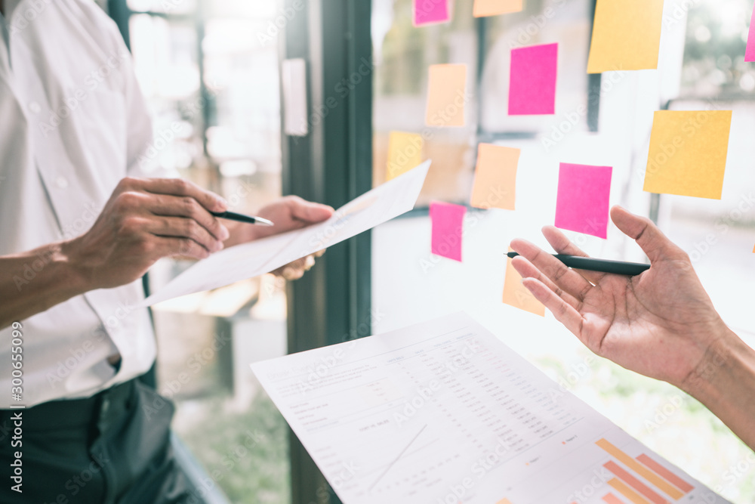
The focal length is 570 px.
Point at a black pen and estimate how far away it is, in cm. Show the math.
Position in the image: (599, 264)
Edges: (506, 254), (645, 270)
Size in the image = √((645 - 506)² + (270 - 254)²) = 140 px
True size ≈ 12.1 cm
Distance = focal length · true size / size in the image = 570 · 12.1 / 140 = 49.3 cm
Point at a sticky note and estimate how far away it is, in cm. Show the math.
Position in the image: (688, 153)
Edges: (668, 193), (709, 110)
Size in the image = √((709 - 668)² + (193 - 110)²) = 93 px
True size ≈ 7.7 cm
Distance = focal length · true size / size in the image = 570 · 7.7 / 93 = 47.2 cm
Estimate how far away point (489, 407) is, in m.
0.46
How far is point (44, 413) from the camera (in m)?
0.75
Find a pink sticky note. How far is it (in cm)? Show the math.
Position in the image: (583, 199)
Edges: (582, 165), (585, 233)
Size in the image = √((585 - 582)² + (233 - 165)²) = 68 px
True size ≈ 6.6 cm
Distance = focal length · true size / size in the image = 570 · 6.6 / 68 = 55.3 cm
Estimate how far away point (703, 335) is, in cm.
42.9
